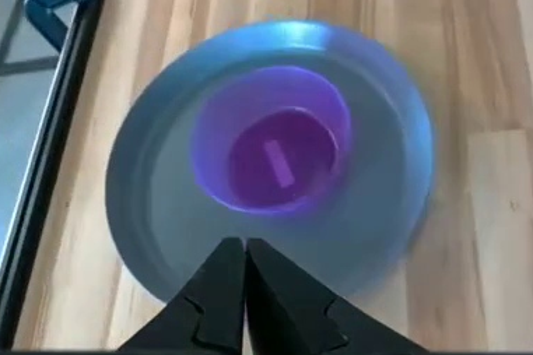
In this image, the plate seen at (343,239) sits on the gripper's right.
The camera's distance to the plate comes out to 325 millimetres.
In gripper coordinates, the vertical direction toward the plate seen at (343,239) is down.
